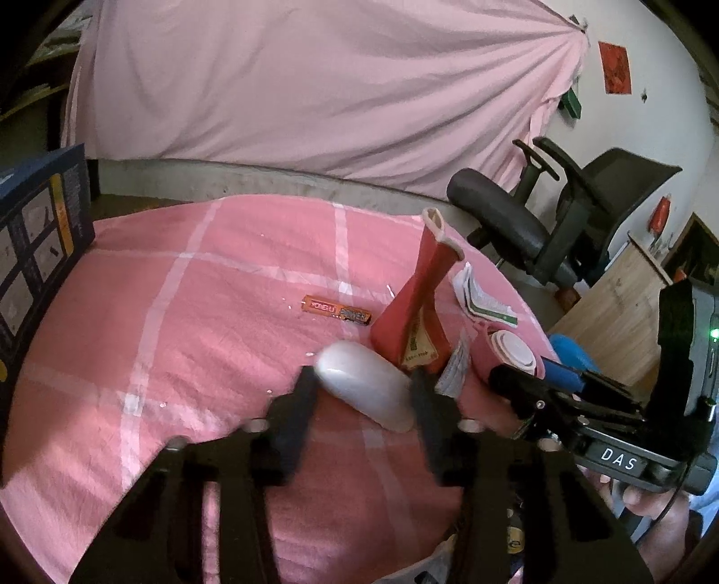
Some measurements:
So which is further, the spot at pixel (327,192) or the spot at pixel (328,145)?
The spot at pixel (327,192).
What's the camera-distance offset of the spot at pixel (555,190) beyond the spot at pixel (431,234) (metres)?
1.019 metres.
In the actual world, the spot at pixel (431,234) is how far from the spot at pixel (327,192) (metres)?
1.039 metres.
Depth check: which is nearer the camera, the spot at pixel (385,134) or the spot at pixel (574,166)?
The spot at pixel (574,166).
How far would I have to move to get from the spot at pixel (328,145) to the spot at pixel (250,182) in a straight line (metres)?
0.338 metres.
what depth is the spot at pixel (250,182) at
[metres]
0.944 metres.
